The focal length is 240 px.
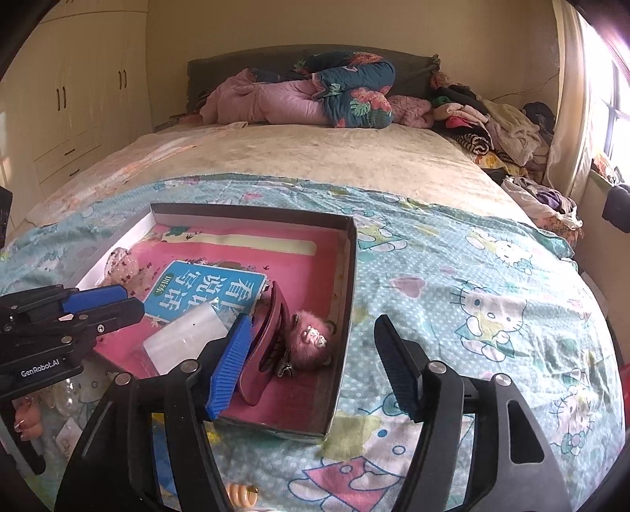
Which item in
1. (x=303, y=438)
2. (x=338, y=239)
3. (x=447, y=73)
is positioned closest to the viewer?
(x=303, y=438)

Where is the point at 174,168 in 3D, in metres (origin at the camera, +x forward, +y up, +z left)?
(0.530, 0.237, 0.363)

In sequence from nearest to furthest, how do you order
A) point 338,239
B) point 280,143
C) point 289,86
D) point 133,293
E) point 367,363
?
point 367,363
point 133,293
point 338,239
point 280,143
point 289,86

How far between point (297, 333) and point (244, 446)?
0.291 feet

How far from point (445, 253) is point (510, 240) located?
0.173 metres

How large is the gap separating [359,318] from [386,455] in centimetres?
12.0

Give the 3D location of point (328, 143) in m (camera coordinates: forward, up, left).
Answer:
(0.702, 0.360, -0.049)

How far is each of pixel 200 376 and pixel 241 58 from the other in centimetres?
228.2

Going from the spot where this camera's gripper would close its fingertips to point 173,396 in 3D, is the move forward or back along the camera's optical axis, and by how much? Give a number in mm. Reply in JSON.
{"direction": "back", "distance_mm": 72}

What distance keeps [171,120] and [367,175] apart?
254.9cm

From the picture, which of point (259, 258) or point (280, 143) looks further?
point (280, 143)

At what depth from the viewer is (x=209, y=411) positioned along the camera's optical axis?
5.9 centimetres

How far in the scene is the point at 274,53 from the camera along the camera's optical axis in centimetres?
142.3

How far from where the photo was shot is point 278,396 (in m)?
0.149

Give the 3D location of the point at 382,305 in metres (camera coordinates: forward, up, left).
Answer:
(0.215, -0.043, -0.065)

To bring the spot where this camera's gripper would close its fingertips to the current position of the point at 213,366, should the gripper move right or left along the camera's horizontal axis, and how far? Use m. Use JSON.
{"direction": "left", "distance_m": 0.037}

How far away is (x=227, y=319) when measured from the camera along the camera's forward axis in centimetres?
20.0

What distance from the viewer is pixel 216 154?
0.610m

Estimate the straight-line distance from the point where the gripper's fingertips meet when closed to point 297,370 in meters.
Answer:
0.055

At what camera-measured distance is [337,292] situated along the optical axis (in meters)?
0.229

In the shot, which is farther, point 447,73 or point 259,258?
point 447,73

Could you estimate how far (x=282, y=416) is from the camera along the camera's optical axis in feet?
0.451

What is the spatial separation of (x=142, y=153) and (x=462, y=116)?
1.718 meters

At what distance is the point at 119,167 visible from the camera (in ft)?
2.230

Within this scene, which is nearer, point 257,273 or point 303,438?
point 303,438

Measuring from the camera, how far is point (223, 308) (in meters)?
0.207

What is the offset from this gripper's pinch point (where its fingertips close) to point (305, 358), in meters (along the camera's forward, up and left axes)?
(0.025, -0.031, 0.006)
